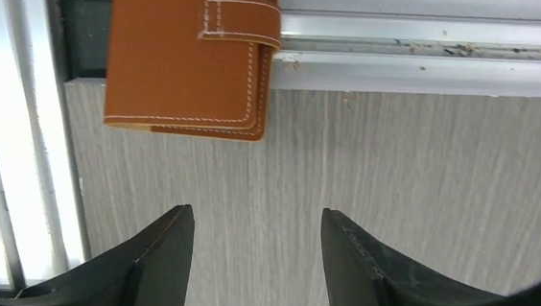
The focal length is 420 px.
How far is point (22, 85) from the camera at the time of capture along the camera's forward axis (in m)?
0.21

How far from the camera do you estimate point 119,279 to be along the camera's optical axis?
0.263 feet

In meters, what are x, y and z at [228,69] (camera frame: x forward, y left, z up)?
(0.197, 0.020, 0.039)

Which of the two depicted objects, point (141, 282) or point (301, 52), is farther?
point (301, 52)

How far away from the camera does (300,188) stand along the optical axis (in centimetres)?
23.3

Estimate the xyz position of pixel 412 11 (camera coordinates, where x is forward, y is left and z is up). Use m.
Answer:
(0.237, -0.080, 0.080)

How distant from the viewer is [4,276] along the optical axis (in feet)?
0.83

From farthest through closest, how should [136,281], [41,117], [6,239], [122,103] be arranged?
1. [6,239]
2. [41,117]
3. [122,103]
4. [136,281]

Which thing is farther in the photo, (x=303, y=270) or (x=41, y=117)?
(x=303, y=270)

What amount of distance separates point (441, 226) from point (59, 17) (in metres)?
0.24

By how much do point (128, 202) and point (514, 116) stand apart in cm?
21.6

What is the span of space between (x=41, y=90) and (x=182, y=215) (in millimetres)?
131

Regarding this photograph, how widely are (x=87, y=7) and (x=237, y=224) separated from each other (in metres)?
0.14

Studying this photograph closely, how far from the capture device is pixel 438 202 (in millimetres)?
237

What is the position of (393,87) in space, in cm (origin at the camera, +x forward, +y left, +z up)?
(21.7, -6.4, 3.4)

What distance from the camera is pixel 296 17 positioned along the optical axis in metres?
0.22

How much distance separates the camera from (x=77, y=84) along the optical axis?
21.2 cm

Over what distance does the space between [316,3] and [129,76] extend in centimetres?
11.0

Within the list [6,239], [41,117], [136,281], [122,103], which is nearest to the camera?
[136,281]

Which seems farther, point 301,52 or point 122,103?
point 301,52

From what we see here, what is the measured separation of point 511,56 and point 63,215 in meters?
0.27

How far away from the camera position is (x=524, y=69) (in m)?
0.22

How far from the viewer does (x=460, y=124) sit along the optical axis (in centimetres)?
22.1
